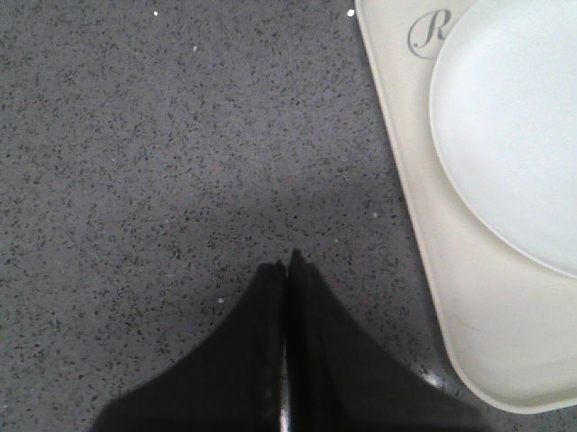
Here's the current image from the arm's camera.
### Tell which is farther away: the point at (466, 397) or the point at (138, 68).
The point at (138, 68).

### is the point at (62, 55) more distant from the lens than the point at (147, 345)
Yes.

### Compute the norm of the vector from the point at (527, 381) to the point at (211, 157). I need it in centimeters.
20.1cm.

### Who is nearer to the camera, the point at (211, 157) or the point at (527, 381)?
The point at (527, 381).

### Quick one: depth of the point at (163, 94)? I need it in centimeters.
27.4cm.

### How far is the point at (62, 55) away from the point at (138, 68)? I need it in centimeters.
5.2cm.

### How far apart, point to point, are the point at (466, 397) and the point at (163, 94)? I need it in centimeters.
23.6cm.

